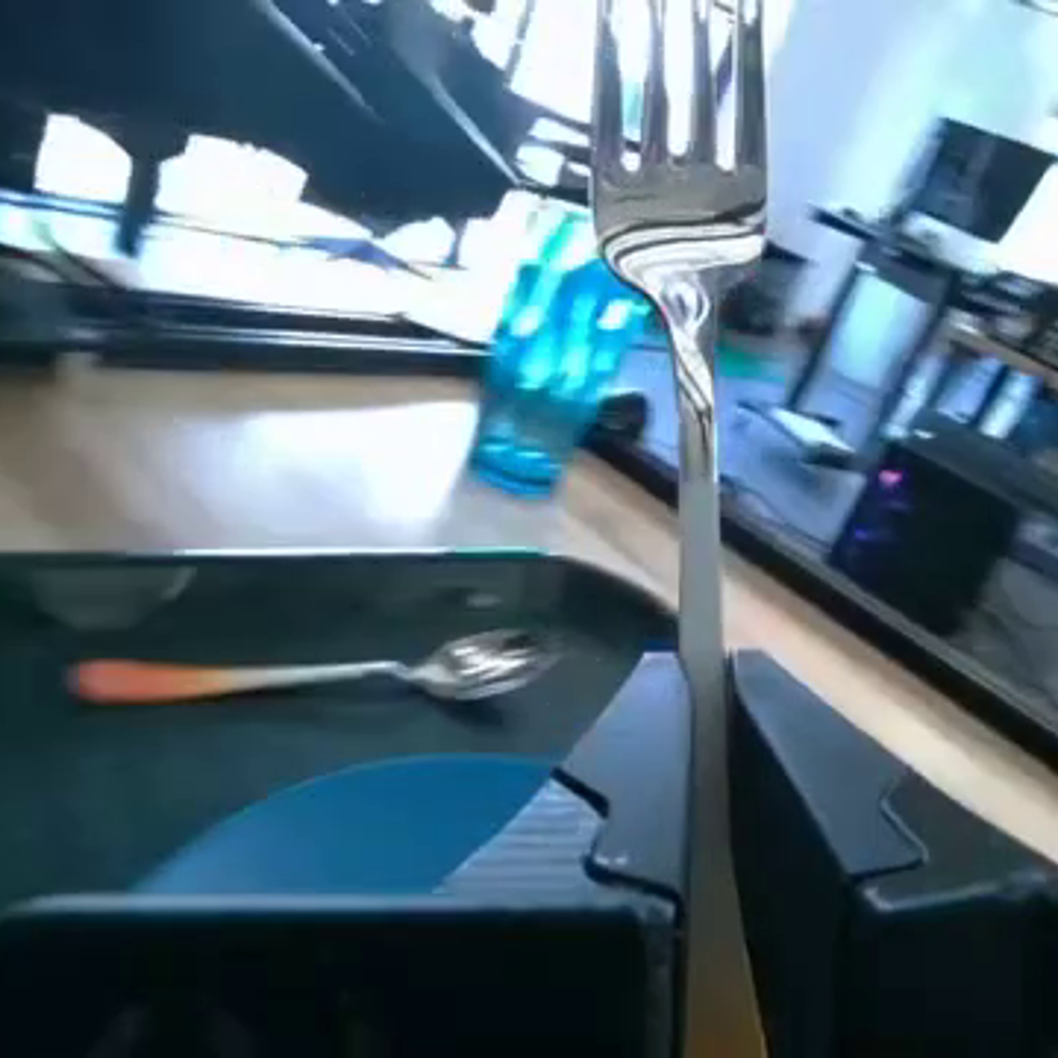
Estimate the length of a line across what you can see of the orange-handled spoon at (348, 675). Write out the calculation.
True size ≈ 17.7 cm
Endpoints: (78, 695), (556, 660)
Size in pixels = √((556 − 78)² + (695 − 660)²) = 479 px
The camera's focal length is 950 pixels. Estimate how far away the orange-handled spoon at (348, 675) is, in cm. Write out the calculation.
Depth = focal length × true size ÷ size in pixels = 950 × 17.7 ÷ 479 = 35.1 cm
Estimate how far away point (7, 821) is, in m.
0.253
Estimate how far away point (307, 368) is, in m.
0.634
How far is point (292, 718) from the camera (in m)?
0.330
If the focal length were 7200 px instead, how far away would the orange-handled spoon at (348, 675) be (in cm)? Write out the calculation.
Depth = focal length × true size ÷ size in pixels = 7200 × 17.7 ÷ 479 = 266.1 cm
